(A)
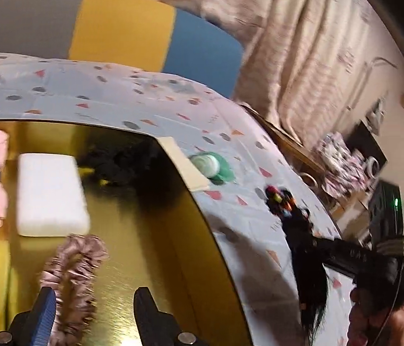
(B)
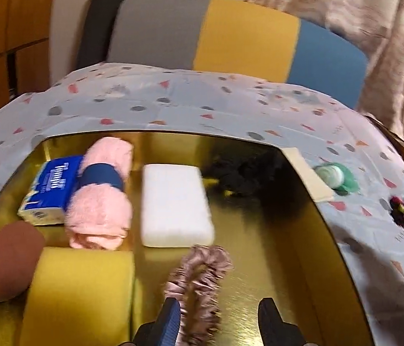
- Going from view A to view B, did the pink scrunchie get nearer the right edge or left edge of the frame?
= right edge
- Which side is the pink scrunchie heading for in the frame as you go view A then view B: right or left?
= right
